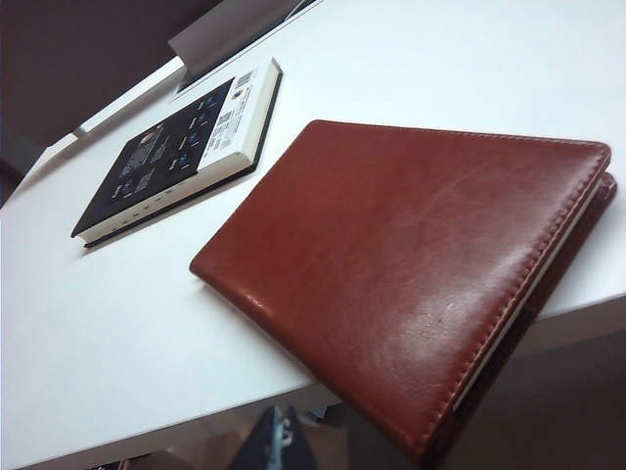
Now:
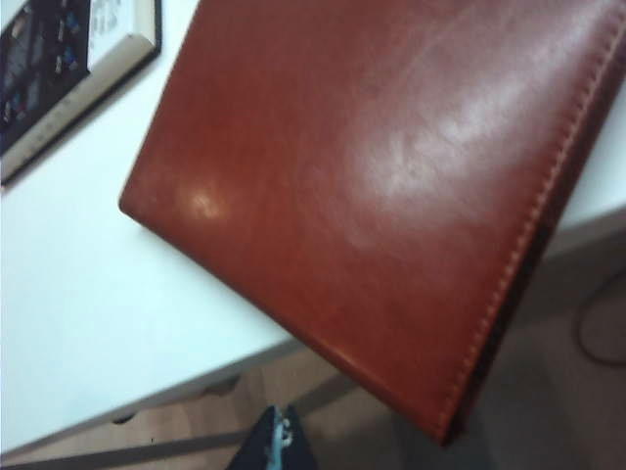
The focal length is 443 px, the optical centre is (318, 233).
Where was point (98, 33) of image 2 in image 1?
[212, 148]
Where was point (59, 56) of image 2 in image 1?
[175, 159]
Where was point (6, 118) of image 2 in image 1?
[114, 196]
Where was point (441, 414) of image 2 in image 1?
[426, 441]
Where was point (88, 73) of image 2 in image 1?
[196, 174]
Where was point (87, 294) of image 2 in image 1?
[134, 339]
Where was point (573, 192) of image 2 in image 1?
[555, 294]
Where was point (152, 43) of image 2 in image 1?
[250, 162]
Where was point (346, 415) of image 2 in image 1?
out of view
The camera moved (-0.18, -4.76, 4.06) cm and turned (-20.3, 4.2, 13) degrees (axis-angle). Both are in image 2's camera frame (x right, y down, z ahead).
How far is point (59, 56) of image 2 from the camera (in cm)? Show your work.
Same point in image 1: (175, 159)
Lens distortion: small
With the camera's turn undone = (175, 159) rotated by (20.3, -4.2, -13) degrees = (83, 22)
Shift in y = 22 − 56 = -34 px
Pixels from centre = 22 − 233 = -211 px
Depth = (focal length × move down − pixels from centre × move ahead) ÷ shift = (443 × (-4.76) − (-211) × 4.06) ÷ (-34) = (-2108.68 − (-856.66)) ÷ (-34) = -1252.02 ÷ (-34) = 36.8 cm
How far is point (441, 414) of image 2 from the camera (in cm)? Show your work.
Same point in image 1: (426, 441)
Lens distortion: small
With the camera's turn undone = (426, 441) rotated by (20.3, -4.2, -13) degrees = (407, 248)
Shift in y = 248 − 414 = -166 px
Pixels from centre = 248 − 233 = 15 px
Depth = (focal length × move down − pixels from centre × move ahead) ÷ shift = (443 × (-4.76) − 15 × 4.06) ÷ (-166) = (-2108.68 − 60.9) ÷ (-166) = -2169.58 ÷ (-166) = 13.1 cm
